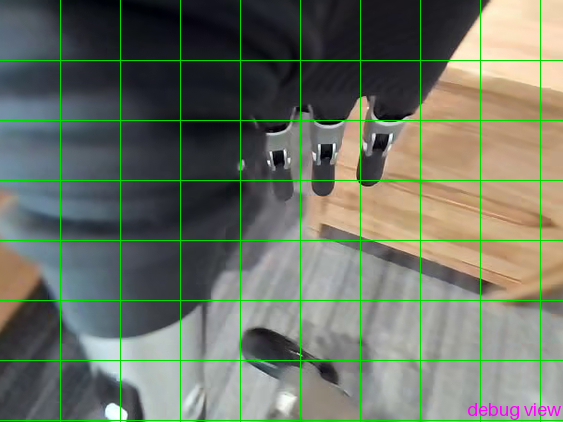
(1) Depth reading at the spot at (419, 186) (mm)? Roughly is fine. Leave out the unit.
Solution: 465
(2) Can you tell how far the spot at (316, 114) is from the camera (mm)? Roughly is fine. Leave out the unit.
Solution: 138
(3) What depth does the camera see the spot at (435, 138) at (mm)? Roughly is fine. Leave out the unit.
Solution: 384
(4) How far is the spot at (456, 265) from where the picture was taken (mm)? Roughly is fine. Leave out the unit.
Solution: 614
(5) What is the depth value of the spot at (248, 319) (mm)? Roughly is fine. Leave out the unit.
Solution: 681
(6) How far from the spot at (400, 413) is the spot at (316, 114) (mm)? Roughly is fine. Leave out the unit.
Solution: 679
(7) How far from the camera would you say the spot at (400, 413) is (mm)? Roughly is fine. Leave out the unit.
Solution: 586
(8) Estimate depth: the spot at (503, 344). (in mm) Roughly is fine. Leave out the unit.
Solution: 630
